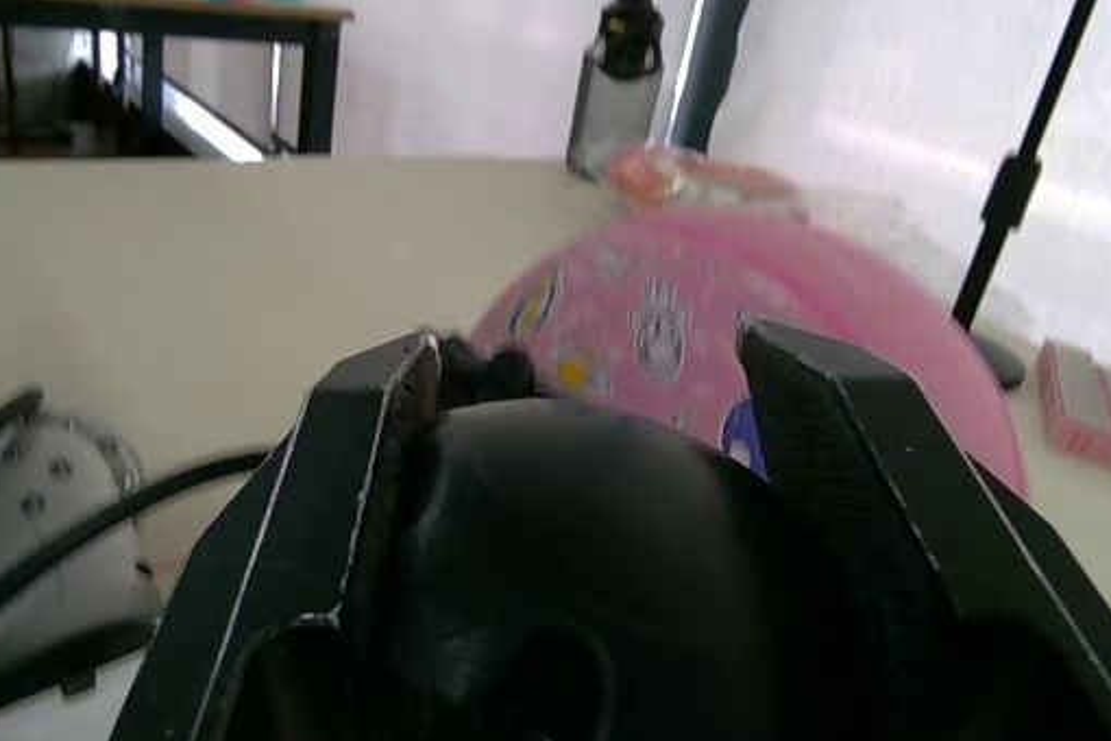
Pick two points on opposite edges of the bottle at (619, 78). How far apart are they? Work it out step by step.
Physical size ≈ 8.4 cm
Edge pixels: (582, 72), (659, 86)
Size in pixels = √((659 − 582)² + (86 − 72)²) = 78 px
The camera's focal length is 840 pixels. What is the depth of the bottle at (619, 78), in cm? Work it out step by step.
Distance = focal length × physical size / size in pixels = 840 × 8.4 / 78 = 90.5 cm
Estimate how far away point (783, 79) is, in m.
1.027
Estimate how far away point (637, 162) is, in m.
0.787
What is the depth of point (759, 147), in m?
1.063
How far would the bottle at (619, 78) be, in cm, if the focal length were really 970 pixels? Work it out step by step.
Distance = focal length × physical size / size in pixels = 970 × 8.4 / 78 = 104.5 cm
